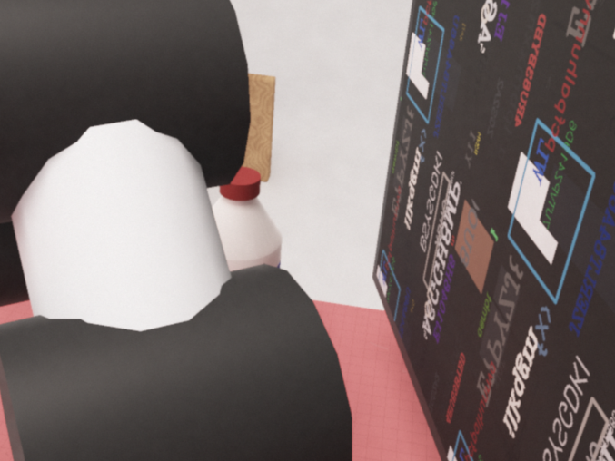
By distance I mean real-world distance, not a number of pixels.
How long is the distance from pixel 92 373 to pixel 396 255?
0.299 meters

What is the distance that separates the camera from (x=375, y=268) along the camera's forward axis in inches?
22.39

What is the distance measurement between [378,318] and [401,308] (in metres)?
0.184

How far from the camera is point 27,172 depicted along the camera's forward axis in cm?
27.2

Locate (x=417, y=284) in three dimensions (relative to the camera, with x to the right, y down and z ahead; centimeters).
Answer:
(6.9, 3.4, 46.3)

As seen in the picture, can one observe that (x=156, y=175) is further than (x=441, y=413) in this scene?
No

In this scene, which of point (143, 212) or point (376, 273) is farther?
point (376, 273)

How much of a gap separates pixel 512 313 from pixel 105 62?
20.1cm

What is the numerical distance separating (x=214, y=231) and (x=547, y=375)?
5.75 inches

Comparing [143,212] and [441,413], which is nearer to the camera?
[143,212]

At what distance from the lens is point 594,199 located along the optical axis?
259mm

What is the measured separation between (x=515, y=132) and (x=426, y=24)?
0.145 metres

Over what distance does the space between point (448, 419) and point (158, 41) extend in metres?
0.259

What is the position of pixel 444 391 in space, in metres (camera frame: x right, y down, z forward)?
(0.078, 0.091, 0.416)

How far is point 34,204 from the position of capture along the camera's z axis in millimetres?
275

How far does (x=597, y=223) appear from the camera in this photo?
0.258 meters

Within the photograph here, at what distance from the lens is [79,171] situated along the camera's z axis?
0.888 ft

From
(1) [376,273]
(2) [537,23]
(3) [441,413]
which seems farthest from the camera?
(1) [376,273]

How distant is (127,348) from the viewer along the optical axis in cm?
25.2

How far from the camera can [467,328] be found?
1.249 ft

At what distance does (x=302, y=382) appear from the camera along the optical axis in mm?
265

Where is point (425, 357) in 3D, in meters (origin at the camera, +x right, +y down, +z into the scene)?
(0.072, 0.077, 0.449)

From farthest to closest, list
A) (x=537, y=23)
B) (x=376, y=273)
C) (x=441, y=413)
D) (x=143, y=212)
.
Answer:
(x=376, y=273), (x=441, y=413), (x=537, y=23), (x=143, y=212)
